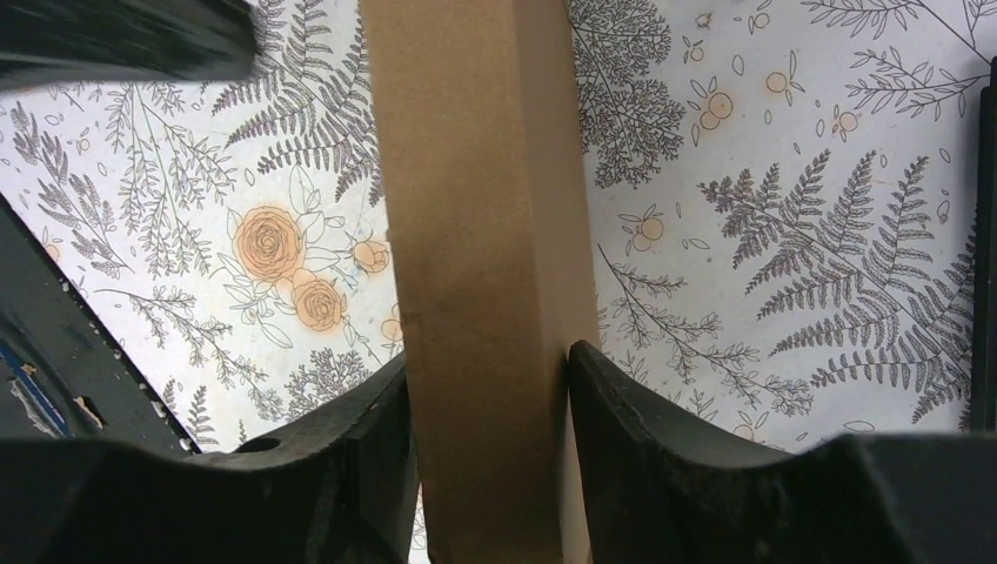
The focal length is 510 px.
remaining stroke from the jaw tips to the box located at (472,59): 17 mm
